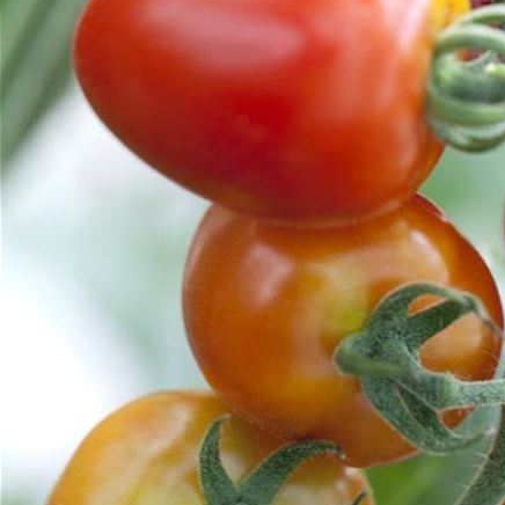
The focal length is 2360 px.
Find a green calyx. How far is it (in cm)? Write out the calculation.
Location: (408, 373)
Edges: (380, 304), (468, 445)
Apparent size = √((468 − 380)² + (445 − 304)²) = 166 px
Actual size ≈ 1.8 cm
Depth = focal length × actual size / apparent size = 2360 × 1.8 / 166 = 25.6 cm
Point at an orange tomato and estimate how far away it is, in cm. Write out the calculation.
Location: (320, 304)
Edges: (188, 327), (498, 304)
Apparent size = √((498 − 188)² + (327 − 304)²) = 311 px
Actual size ≈ 3.5 cm
Depth = focal length × actual size / apparent size = 2360 × 3.5 / 311 = 26.6 cm
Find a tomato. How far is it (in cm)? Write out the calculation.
Location: (276, 58)
Edges: (78, 65), (432, 51)
Apparent size = √((432 − 78)² + (65 − 51)²) = 354 px
Actual size ≈ 3.5 cm
Depth = focal length × actual size / apparent size = 2360 × 3.5 / 354 = 23.3 cm
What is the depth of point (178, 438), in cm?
28.0
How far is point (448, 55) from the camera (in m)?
0.233
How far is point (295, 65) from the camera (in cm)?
22.9
